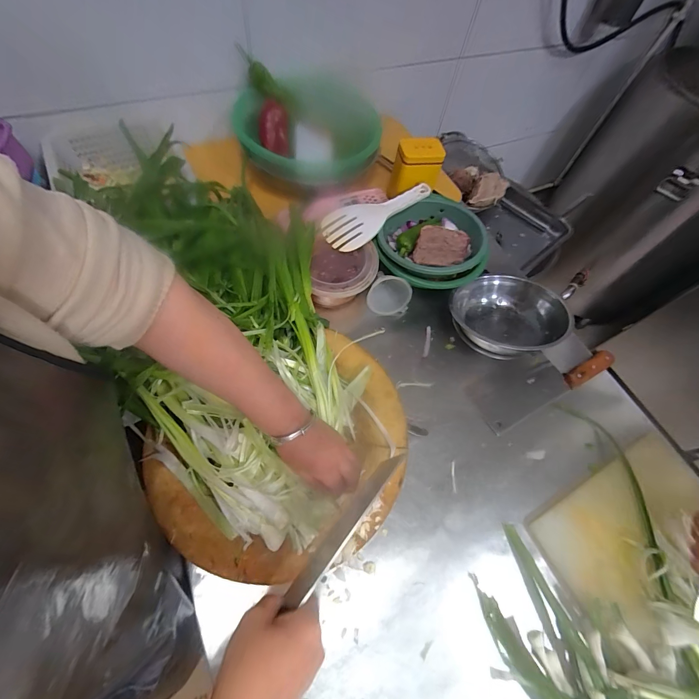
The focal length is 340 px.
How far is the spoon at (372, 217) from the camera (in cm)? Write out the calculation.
Edges: (325, 240), (430, 187)
Physical size across the line of sight ~ 22.9 cm
Size in pixels = sqrt((430 - 325)**2 + (240 - 187)**2) = 118 px
Depth = focal length * physical size / size in pixels = 340 * 22.9 / 118 = 66.0 cm
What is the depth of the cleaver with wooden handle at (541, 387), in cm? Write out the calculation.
Edges: (484, 422), (603, 350)
Physical size across the line of sight ~ 26.3 cm
Size in pixels = sqrt((603 - 484)**2 + (422 - 350)**2) = 139 px
Depth = focal length * physical size / size in pixels = 340 * 26.3 / 139 = 64.3 cm
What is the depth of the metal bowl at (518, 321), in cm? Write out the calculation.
Edges: (451, 315), (570, 315)
Physical size across the line of sight ~ 21.9 cm
Size in pixels = 570 - 451 = 119 px
Depth = focal length * physical size / size in pixels = 340 * 21.9 / 119 = 62.6 cm
